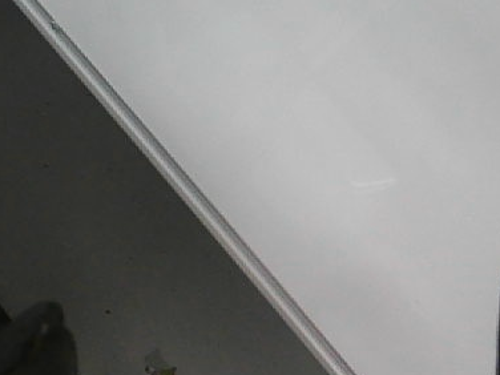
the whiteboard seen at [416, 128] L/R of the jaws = Right
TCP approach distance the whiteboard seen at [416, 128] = 233 millimeters
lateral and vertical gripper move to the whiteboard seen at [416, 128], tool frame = Right 72 millimeters, down 32 millimeters
